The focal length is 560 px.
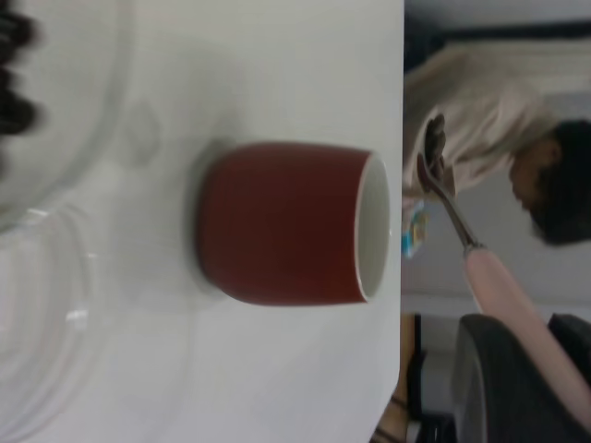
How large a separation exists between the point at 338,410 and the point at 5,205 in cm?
45.4

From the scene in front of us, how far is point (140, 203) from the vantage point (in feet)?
0.845

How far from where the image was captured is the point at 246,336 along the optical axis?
14.37 inches

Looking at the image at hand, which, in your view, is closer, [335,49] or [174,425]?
[174,425]

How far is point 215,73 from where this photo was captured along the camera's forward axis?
0.315m

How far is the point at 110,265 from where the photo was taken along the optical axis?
0.241 m

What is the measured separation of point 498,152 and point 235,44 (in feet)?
3.411

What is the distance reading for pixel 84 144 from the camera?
0.731 feet

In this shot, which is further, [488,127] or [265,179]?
[488,127]

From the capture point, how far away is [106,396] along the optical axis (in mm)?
243

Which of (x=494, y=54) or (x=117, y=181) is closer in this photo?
(x=117, y=181)

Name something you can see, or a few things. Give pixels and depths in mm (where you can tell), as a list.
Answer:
- red cup (277, 222): 275 mm
- spoon (448, 199)
- person (489, 120): 1205 mm

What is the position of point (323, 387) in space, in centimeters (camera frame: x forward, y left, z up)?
(52.6, -2.0, -14.8)

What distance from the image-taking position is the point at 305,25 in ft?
1.456

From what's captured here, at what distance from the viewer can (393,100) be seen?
76.4 cm

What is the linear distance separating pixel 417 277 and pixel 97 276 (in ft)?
4.989

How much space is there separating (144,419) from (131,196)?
106 millimetres

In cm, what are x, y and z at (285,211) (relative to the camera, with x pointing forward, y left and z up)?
(27.3, 0.8, 0.8)
